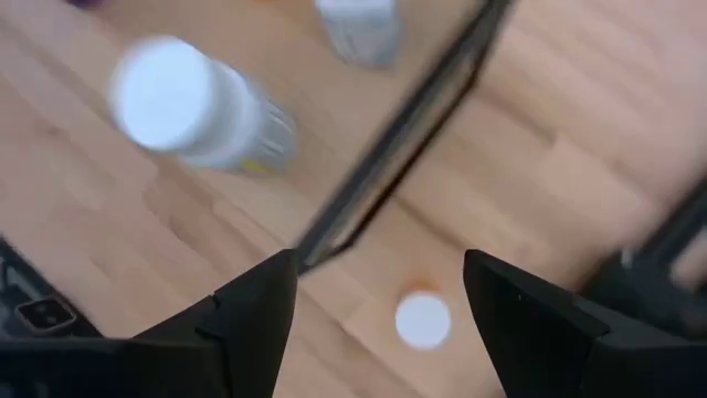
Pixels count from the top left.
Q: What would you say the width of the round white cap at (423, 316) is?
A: 1.7 inches
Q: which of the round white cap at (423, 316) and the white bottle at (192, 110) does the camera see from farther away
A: The round white cap
